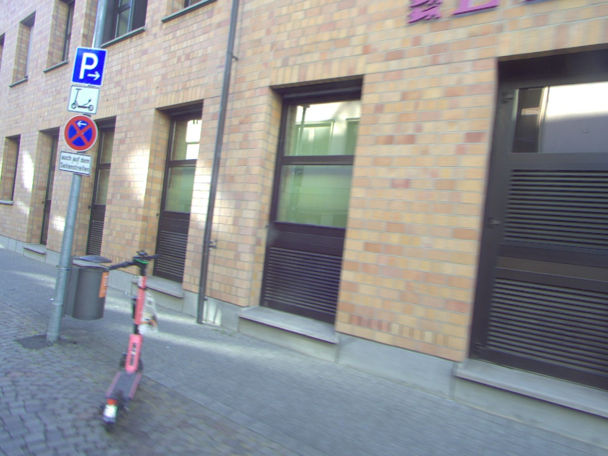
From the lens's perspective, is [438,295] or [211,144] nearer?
[438,295]

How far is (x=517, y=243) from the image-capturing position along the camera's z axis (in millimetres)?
4057

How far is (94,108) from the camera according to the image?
4.41 meters

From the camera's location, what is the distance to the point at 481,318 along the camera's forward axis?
13.6 feet

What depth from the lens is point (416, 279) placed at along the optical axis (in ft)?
13.8

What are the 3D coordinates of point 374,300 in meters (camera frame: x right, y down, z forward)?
(0.85, 0.84, 4.44)

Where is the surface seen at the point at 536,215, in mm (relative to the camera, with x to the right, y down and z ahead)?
(2497, -132, 3990)

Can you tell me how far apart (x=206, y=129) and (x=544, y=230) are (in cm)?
508

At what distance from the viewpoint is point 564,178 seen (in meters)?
3.87

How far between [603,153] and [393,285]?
245 centimetres

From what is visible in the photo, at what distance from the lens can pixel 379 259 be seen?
444 centimetres

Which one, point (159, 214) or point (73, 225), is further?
point (73, 225)

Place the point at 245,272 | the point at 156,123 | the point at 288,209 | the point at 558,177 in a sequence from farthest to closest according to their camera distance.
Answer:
the point at 156,123 > the point at 288,209 > the point at 245,272 > the point at 558,177

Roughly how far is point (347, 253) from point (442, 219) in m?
1.19

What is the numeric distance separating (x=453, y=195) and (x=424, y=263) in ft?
2.54

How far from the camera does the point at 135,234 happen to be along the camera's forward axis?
24.3 feet

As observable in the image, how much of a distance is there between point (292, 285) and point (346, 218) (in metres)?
1.23

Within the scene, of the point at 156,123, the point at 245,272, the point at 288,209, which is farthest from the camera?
the point at 156,123

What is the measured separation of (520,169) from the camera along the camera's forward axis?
408 centimetres

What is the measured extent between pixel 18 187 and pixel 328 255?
11.2 meters

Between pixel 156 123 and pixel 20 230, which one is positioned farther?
pixel 20 230

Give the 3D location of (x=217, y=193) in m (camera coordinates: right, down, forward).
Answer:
(-1.37, -0.53, 5.97)

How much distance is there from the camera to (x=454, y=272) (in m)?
4.01
